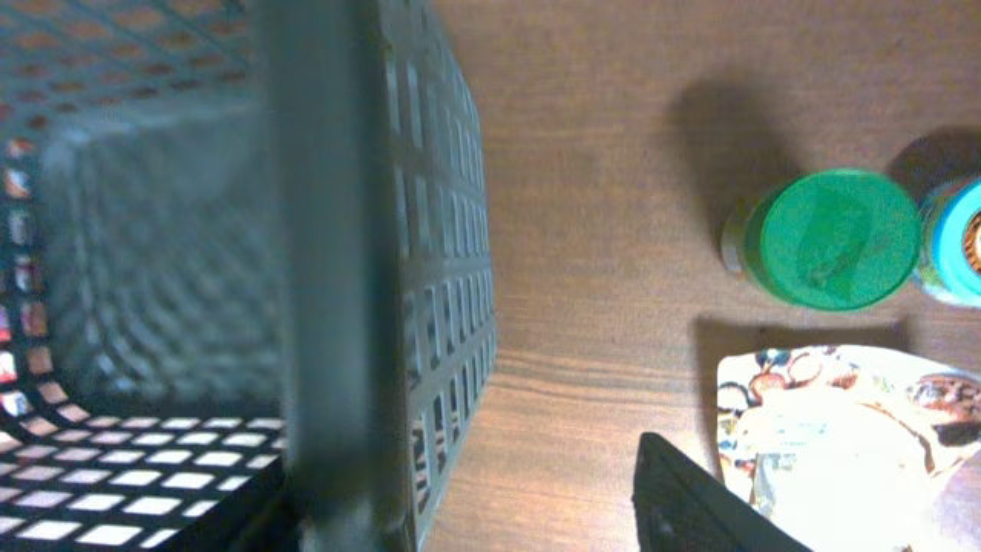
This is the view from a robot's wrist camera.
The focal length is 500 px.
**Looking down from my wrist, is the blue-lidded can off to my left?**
No

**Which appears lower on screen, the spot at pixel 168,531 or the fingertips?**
The spot at pixel 168,531

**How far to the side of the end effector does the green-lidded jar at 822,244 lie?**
154 mm to the right

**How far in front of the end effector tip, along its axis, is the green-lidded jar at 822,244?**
141 mm

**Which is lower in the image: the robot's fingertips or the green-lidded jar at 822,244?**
The robot's fingertips

